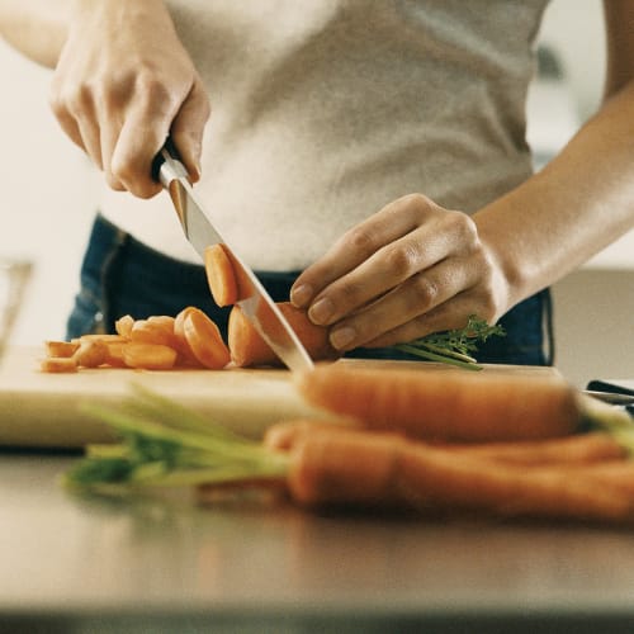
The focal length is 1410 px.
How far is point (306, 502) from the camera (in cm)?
61.7
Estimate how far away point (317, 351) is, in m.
0.961
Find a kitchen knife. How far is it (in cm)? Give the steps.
Pixel: (244, 273)
Opposite edges: (157, 156), (304, 369)
Size in the image = √((304 − 157)² + (369 − 156)²) = 259 px
True size ≈ 16.6 cm
Distance from the camera = focal length × true size / size in the image = 1410 × 16.6 / 259 = 90.4 cm
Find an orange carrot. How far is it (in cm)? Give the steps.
Pixel: (446, 402)
Opposite edges: (299, 389), (578, 415)
Size in the image = √((578 − 299)² + (415 − 389)²) = 280 px
True size ≈ 12.7 cm
Distance from the camera = focal length × true size / size in the image = 1410 × 12.7 / 280 = 64.0 cm
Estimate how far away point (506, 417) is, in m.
0.636
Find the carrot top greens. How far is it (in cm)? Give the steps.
Pixel: (169, 449)
Opposite edges: (90, 446), (288, 459)
Size in the image = √((288 − 90)² + (459 − 446)²) = 198 px
True size ≈ 8.5 cm
Distance from the camera = focal length × true size / size in the image = 1410 × 8.5 / 198 = 60.5 cm
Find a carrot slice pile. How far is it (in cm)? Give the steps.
Pixel: (145, 345)
Opposite edges: (46, 355), (221, 337)
Size in the image = √((221 − 46)² + (355 − 337)²) = 176 px
True size ≈ 11.7 cm
Distance from the camera = focal length × true size / size in the image = 1410 × 11.7 / 176 = 93.7 cm
